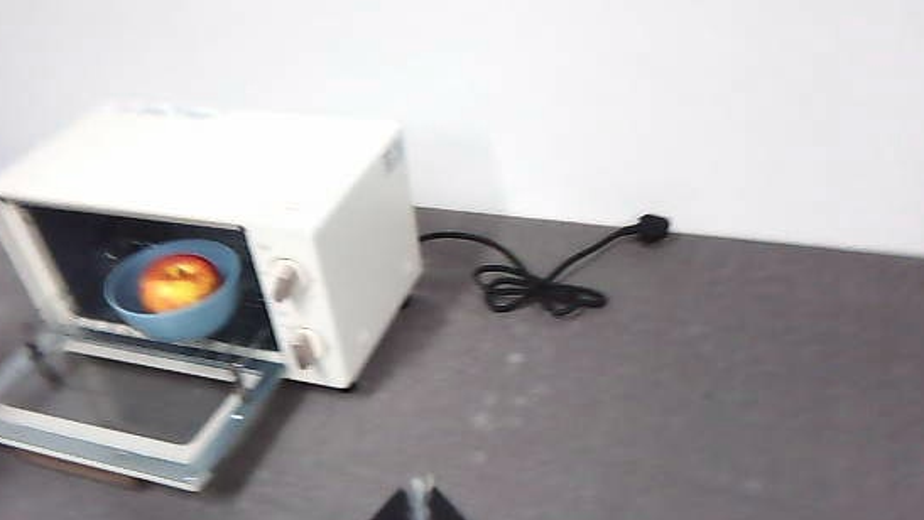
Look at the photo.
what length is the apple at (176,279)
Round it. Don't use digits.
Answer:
eight centimetres
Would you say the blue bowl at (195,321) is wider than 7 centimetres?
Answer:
yep
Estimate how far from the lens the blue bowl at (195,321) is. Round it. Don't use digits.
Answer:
sixty-eight centimetres
